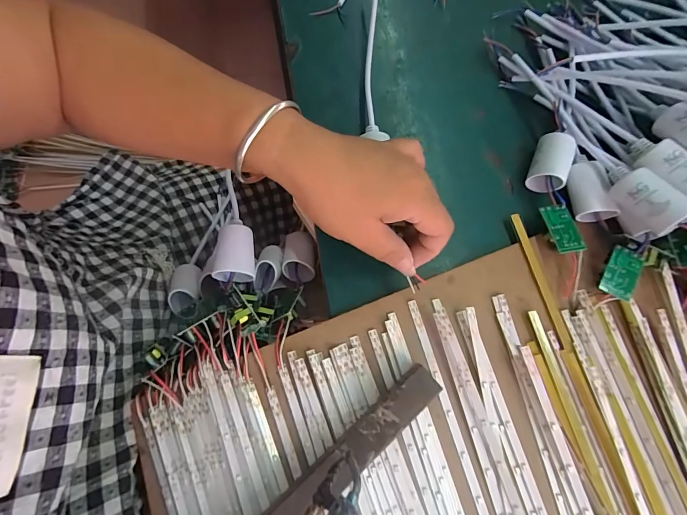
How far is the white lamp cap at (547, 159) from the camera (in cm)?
30.1
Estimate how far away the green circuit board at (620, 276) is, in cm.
26.8
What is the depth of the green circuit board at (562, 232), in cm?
28.1
